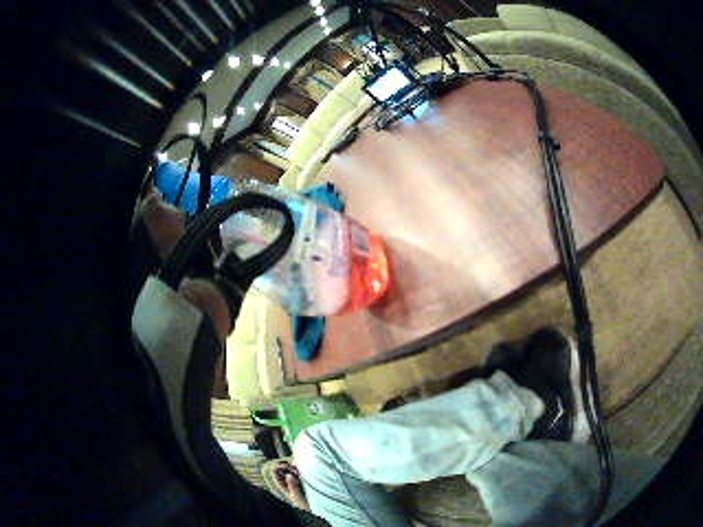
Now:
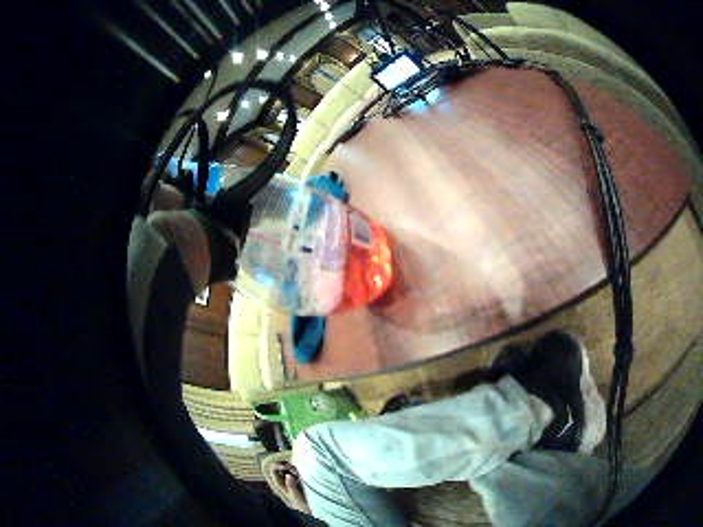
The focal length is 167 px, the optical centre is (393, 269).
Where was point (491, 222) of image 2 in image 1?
[470, 229]
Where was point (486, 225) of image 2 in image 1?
[466, 232]
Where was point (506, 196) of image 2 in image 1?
[483, 205]
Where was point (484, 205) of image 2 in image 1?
[464, 214]
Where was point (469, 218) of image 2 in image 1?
[451, 226]
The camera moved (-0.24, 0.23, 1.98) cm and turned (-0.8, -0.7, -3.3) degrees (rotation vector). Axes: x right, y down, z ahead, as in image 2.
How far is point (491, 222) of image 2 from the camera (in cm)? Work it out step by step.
In image 1: (470, 229)
Lens distortion: too large to triangulate
Depth ≈ 9.6 cm
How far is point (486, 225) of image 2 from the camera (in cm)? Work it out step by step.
In image 1: (466, 232)
Lens distortion: too large to triangulate
Depth ≈ 9.8 cm
